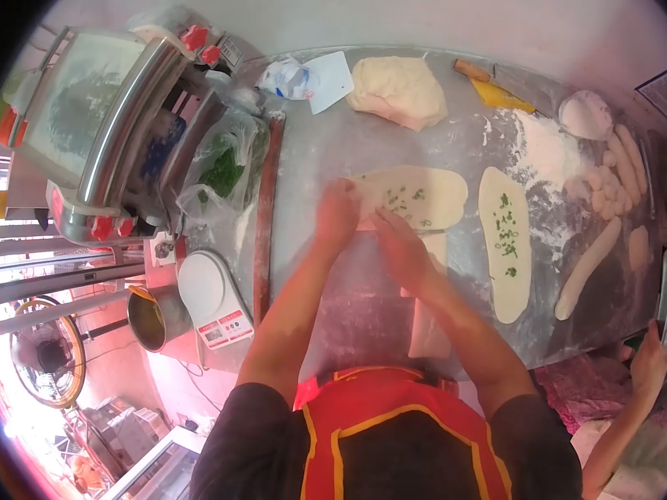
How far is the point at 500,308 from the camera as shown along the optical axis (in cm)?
44.5

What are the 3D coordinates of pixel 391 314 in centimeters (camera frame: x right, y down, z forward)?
(11.4, 12.8, 48.5)

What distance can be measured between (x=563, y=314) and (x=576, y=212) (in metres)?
0.26

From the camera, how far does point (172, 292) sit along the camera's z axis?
51.3 cm

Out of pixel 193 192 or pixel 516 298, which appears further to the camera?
pixel 516 298

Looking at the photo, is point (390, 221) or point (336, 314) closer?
point (390, 221)

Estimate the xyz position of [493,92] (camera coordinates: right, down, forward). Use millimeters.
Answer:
(352, -363, 412)

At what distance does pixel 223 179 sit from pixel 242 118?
170 mm

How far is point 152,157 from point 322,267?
0.41m

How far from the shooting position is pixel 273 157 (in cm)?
47.7

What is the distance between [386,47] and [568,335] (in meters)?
0.86

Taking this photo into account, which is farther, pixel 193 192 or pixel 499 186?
pixel 499 186

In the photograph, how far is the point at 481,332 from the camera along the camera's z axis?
31.1 cm

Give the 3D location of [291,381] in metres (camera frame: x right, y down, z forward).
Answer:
(-0.060, 0.178, 0.315)

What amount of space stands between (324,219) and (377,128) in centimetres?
23.9

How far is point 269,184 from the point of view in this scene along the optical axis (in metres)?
0.48

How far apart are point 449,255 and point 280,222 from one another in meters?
0.34

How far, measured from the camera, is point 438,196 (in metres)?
0.46

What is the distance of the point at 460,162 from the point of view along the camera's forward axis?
0.45 meters

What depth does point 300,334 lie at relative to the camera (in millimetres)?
331

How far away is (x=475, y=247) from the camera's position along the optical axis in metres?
0.45
